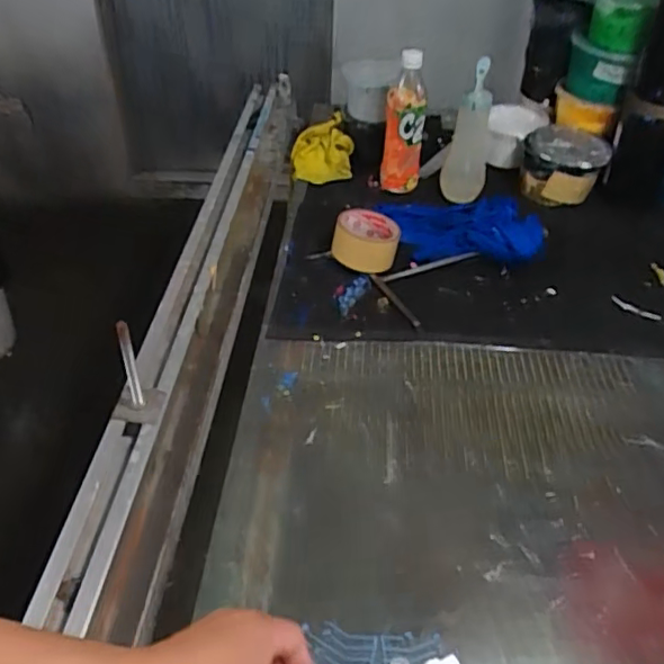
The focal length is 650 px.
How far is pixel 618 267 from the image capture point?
0.926 metres

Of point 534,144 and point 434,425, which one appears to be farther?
point 534,144

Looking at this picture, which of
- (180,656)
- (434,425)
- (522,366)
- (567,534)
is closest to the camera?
(180,656)

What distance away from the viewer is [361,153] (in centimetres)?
109.3

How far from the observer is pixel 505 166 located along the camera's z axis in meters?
1.134

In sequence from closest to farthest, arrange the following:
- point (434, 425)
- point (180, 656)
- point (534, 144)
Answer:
point (180, 656) → point (434, 425) → point (534, 144)

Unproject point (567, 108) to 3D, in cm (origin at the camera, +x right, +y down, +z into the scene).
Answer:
(38.0, -36.0, 104.4)

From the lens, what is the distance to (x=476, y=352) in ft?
2.545

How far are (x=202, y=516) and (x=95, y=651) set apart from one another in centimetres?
23.4

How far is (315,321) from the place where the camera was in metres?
0.814

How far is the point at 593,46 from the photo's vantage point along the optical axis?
0.960 m

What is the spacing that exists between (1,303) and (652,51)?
1672 millimetres

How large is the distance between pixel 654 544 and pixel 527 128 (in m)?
0.754

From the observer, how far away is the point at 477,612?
0.541m

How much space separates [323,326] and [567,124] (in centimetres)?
56.3

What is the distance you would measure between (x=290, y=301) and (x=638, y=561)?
1.605 feet

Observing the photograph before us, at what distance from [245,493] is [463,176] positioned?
62.1 centimetres

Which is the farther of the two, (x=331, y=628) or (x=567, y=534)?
(x=567, y=534)

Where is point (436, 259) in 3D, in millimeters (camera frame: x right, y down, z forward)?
(147, -103, 913)

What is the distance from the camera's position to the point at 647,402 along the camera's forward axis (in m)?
0.722

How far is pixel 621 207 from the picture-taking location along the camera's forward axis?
1.020 metres

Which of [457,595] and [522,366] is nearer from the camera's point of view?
[457,595]

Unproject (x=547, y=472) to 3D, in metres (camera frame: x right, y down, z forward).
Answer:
(0.217, 0.141, 0.652)
